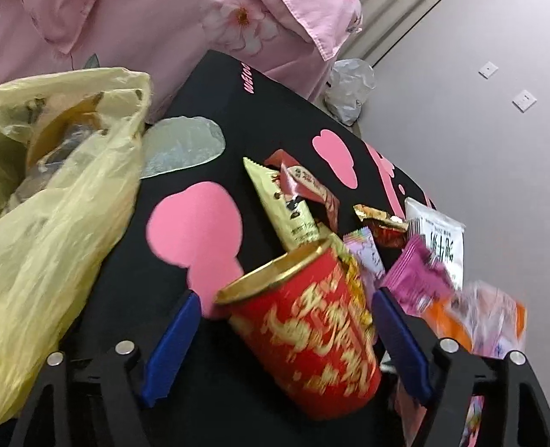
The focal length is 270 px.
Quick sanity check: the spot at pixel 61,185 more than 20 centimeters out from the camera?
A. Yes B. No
B
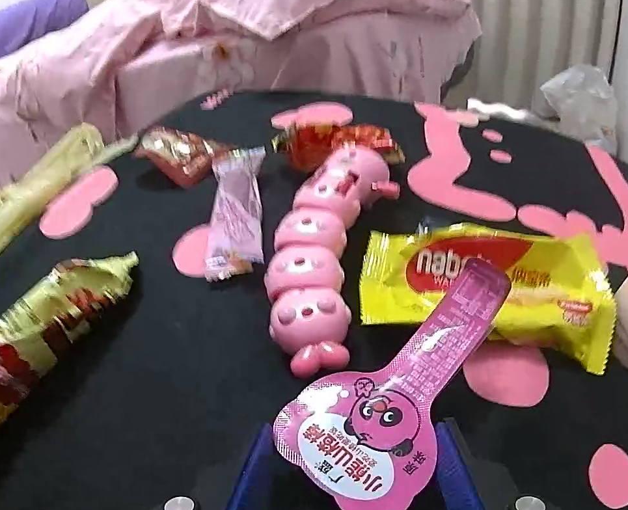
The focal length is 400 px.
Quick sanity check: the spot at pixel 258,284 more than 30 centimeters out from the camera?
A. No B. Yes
A
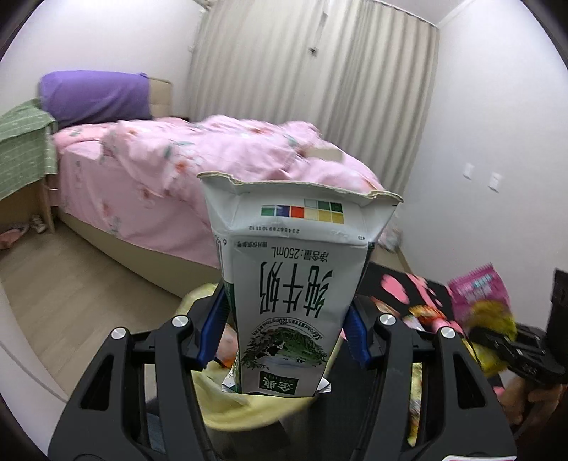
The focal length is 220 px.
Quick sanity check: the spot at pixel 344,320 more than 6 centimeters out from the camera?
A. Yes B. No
A
